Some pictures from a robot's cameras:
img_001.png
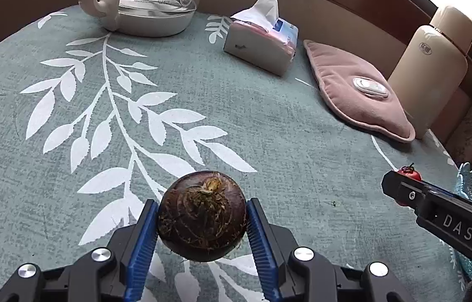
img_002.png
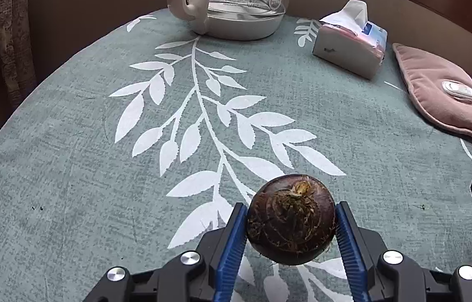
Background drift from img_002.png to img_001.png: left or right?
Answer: Left.
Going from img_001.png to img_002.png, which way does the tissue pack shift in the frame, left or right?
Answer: Right.
